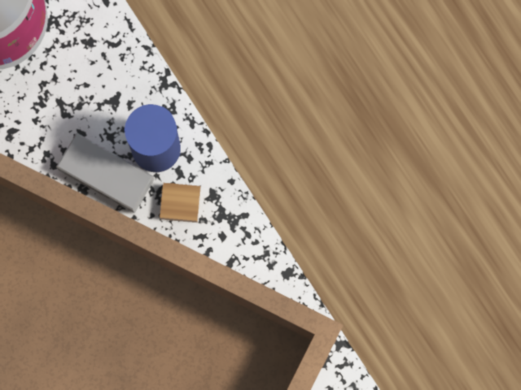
> what is distance between the block at pixel (105, 172) and the spot at (123, 324)
In meters, please.
Approx. 0.09 metres
> What distance is the cylinder at pixel (153, 137) from the camera at in meters?
Approx. 1.31 metres
> Find which of the spot at (454, 227) and the spot at (168, 283) lies farther from the camera.
The spot at (454, 227)
> Tell me the distance from the viewpoint to the spot at (123, 324). In meters, please.
Approx. 1.37 metres
> What's the depth of the block at pixel (105, 172) in this frame in meters?
Approx. 1.37 metres
